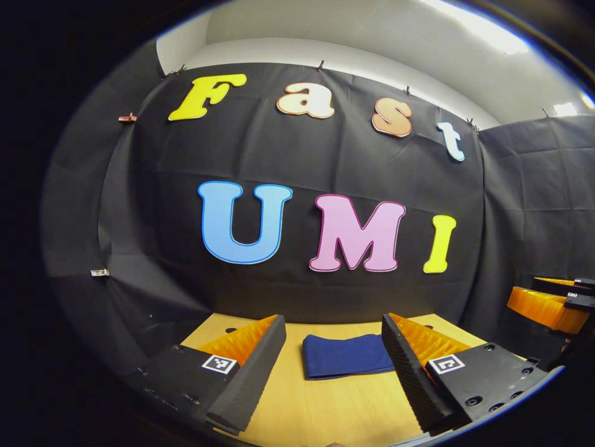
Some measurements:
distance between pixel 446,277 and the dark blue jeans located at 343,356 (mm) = 664
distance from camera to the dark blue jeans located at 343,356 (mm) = 507
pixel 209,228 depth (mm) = 687
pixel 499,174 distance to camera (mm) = 673
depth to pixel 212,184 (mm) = 687
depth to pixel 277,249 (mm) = 704
